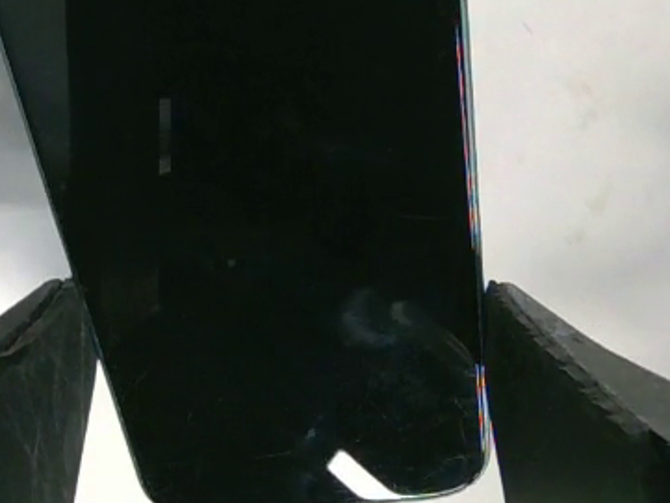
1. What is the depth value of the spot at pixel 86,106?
The depth is 12.2 cm.
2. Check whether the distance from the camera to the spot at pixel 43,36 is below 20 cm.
yep
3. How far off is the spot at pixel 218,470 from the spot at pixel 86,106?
The distance is about 7.3 cm.
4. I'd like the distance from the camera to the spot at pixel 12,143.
14.9 cm.
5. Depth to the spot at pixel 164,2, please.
Close to 11.5 cm.
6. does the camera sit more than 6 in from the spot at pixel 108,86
nope
